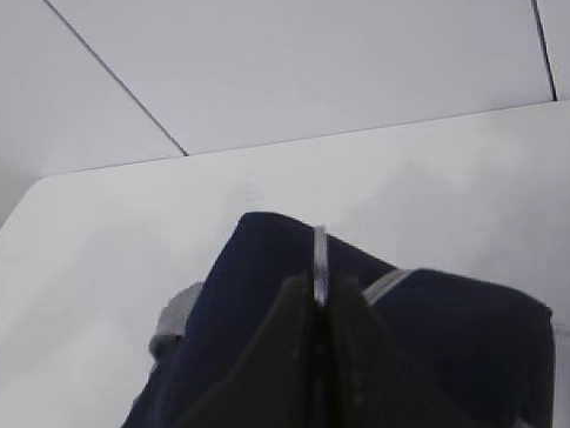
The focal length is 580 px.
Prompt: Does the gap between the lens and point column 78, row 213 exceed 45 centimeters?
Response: yes

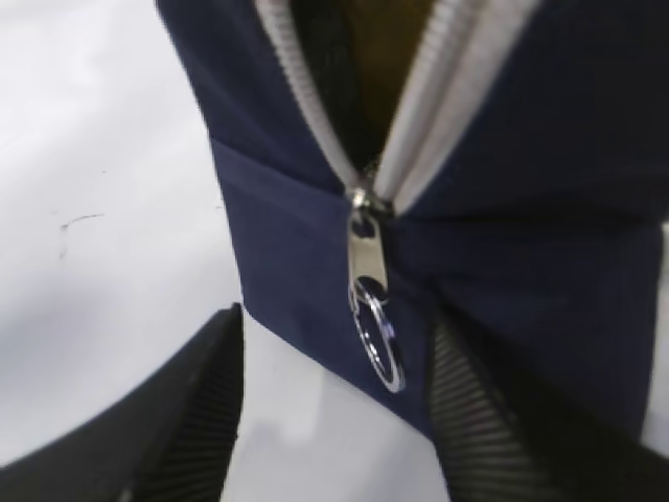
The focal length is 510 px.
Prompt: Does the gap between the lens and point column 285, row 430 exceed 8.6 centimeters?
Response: yes

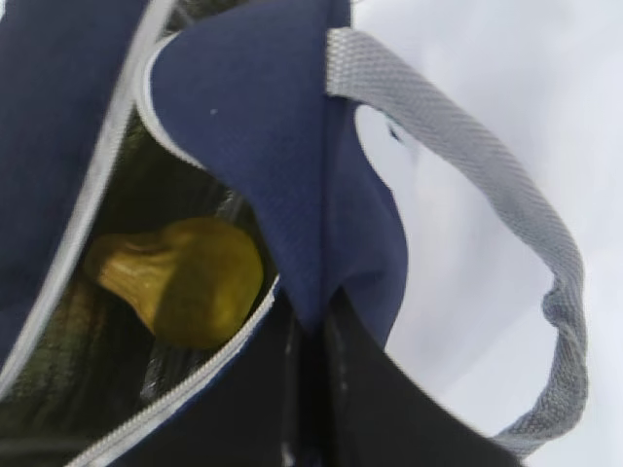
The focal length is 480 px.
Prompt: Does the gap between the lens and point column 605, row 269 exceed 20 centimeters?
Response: yes

